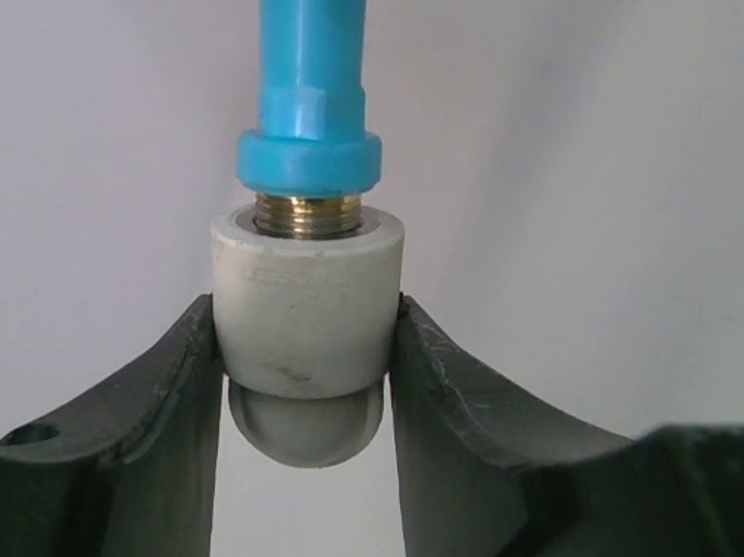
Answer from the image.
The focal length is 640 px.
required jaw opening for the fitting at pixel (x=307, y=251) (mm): 34
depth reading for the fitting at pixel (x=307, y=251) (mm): 118
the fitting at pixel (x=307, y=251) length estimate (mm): 53
